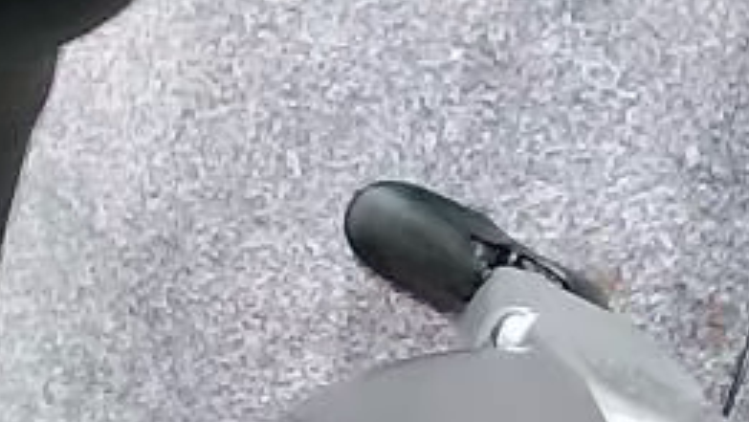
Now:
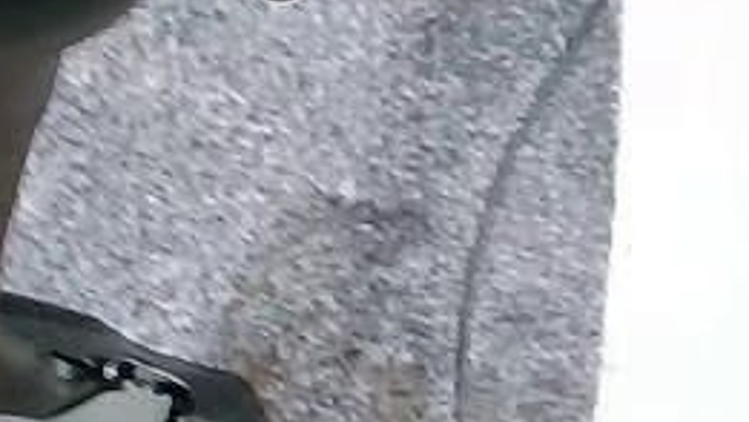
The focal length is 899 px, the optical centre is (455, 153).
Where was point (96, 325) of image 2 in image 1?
[489, 223]
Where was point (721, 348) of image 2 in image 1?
out of view
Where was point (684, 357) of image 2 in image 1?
out of view
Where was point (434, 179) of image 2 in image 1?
out of view
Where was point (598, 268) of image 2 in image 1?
out of view
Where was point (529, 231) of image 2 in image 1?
out of view
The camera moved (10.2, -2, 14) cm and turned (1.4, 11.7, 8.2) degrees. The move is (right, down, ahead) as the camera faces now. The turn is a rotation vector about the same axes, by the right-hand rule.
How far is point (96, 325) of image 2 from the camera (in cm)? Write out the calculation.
Same point in image 1: (489, 223)
Lens distortion: small
Corrected for the turn = (489, 223) rotated by (-1.4, -11.7, -8.2) degrees = (316, 254)
Parallax in x = 316 - 96 = 220 px
Pixels from centre = 316 - 455 = -139 px
Depth = (focal length * move right - pixels from centre * move ahead) / parallax = (899 * 10.2 - (-139) * 14) / 220 = (9169.8 - (-1946)) / 220 = 11115.8 / 220 = 50.5 cm
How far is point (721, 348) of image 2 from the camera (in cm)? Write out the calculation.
Same point in image 1: out of view, so can't triangulate
Depth ~ 59.9 cm
